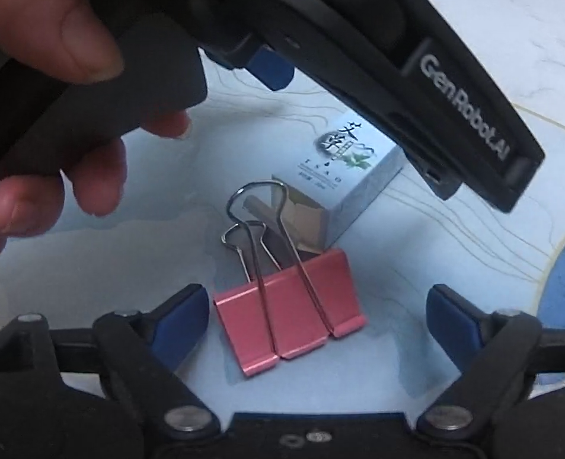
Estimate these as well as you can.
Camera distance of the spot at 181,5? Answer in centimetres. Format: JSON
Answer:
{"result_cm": 8}
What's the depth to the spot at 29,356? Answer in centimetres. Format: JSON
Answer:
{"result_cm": 8}
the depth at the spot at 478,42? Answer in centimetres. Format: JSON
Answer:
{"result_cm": 30}
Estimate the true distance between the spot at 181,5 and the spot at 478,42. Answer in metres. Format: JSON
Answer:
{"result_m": 0.29}
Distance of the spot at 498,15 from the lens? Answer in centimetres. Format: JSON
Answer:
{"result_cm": 33}
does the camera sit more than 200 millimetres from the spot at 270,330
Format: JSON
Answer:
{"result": false}
